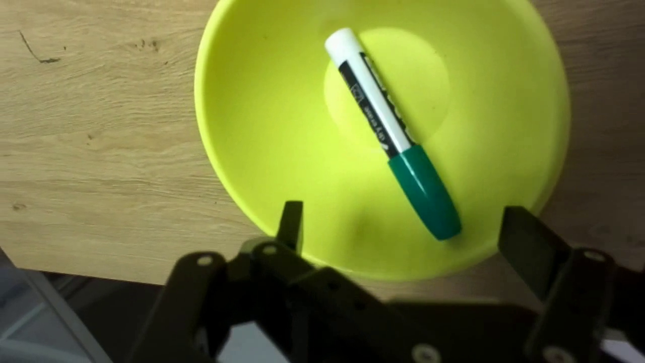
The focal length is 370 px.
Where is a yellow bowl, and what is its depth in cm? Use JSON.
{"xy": [251, 125], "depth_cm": 21.8}
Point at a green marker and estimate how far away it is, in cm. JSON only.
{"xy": [391, 131], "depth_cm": 21.4}
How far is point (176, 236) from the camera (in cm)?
38.4
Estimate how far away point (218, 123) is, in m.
0.204
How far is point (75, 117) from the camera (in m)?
0.338
